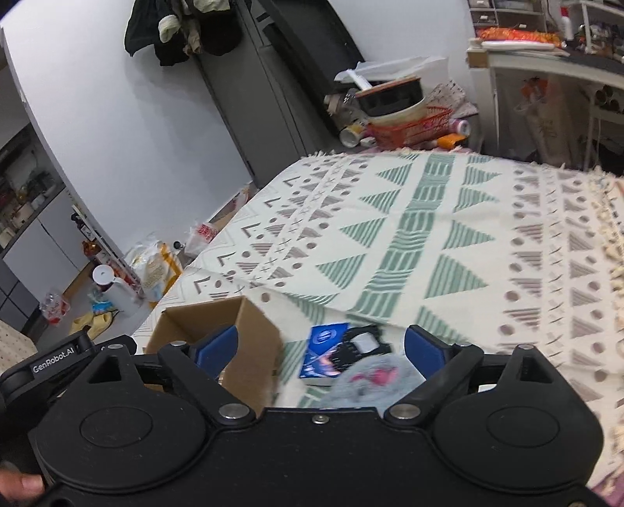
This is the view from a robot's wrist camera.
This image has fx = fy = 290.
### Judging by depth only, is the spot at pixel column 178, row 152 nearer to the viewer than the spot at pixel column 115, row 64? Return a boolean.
false

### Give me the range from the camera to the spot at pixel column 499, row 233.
13.9 inches from the camera.

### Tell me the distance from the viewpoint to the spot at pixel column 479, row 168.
That's 18.5 inches.

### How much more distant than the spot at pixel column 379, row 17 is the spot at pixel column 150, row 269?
Around 16.3 inches, I think.

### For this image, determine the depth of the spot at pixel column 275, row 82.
The camera is 46.3 inches from the spot at pixel column 275, row 82.

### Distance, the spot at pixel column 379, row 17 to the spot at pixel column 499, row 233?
I'd say 34.4 inches.

